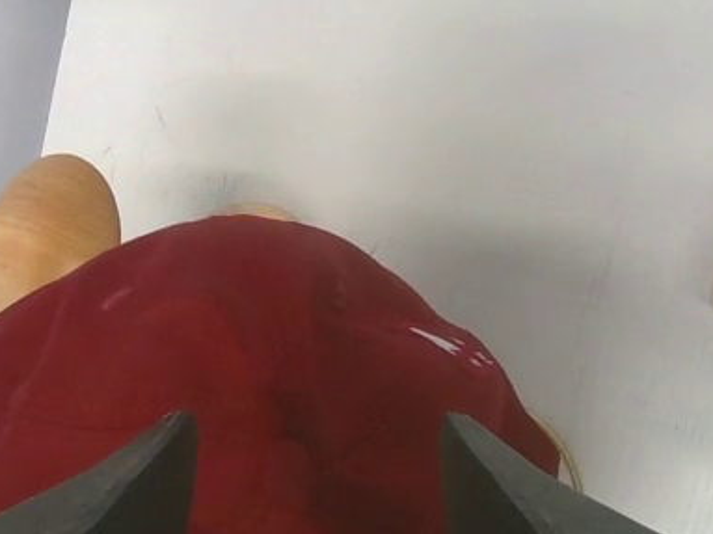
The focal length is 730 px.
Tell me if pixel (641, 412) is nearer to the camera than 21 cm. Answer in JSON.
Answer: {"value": false}
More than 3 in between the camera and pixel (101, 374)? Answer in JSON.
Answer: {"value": true}
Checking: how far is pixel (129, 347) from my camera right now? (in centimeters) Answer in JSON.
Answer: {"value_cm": 18.6}
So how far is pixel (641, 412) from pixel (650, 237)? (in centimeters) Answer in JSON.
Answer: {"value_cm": 11.0}
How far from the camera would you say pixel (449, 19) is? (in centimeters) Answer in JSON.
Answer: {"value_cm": 56.1}
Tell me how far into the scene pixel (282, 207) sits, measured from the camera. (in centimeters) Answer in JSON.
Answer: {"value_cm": 60.9}
